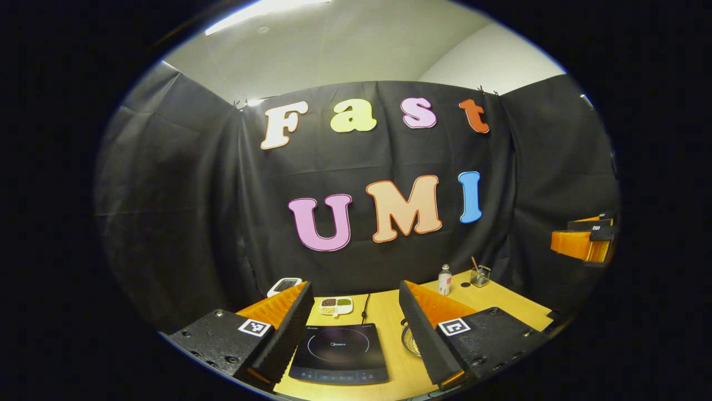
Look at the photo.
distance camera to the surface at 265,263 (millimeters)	789
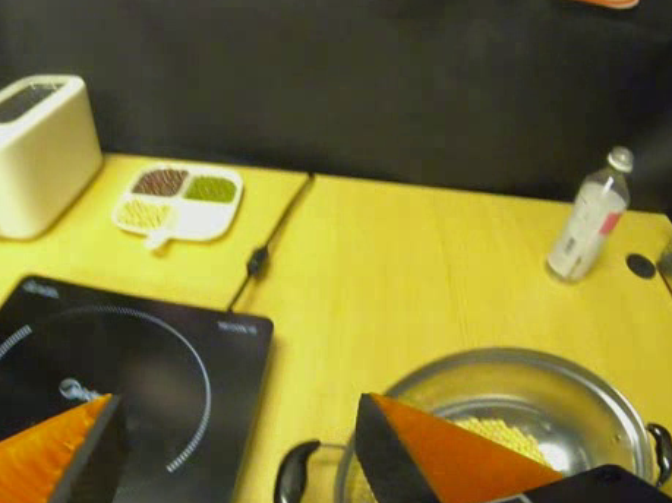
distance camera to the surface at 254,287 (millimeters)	469
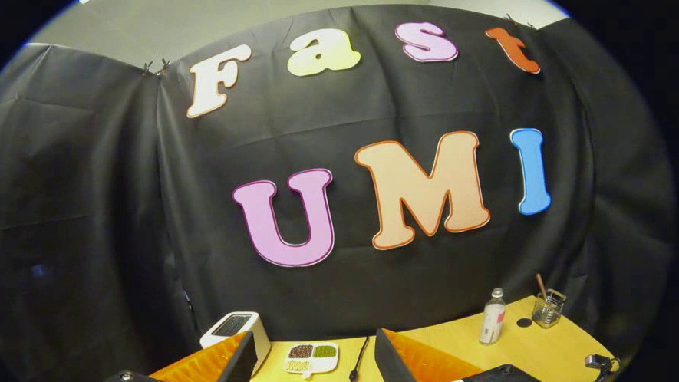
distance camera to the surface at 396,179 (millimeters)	601
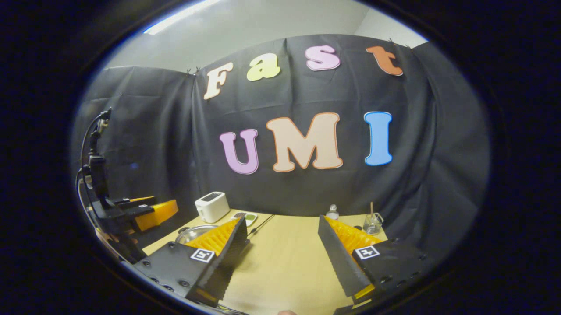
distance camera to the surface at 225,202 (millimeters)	890
